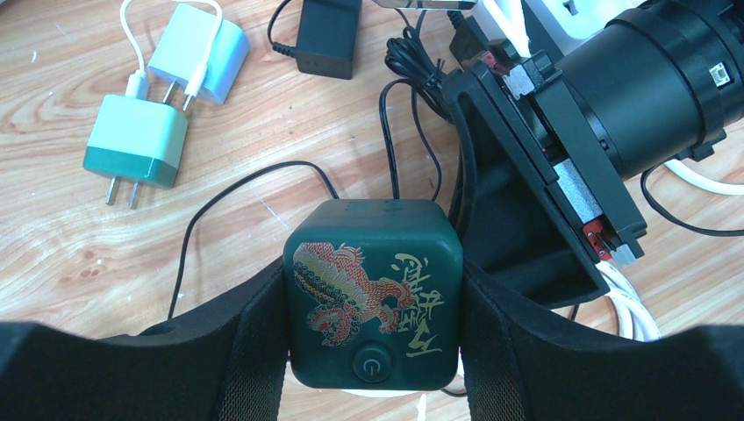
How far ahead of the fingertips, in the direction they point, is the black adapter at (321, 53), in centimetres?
About 13.2 centimetres

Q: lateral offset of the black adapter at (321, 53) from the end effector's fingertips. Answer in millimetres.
35 millimetres to the left

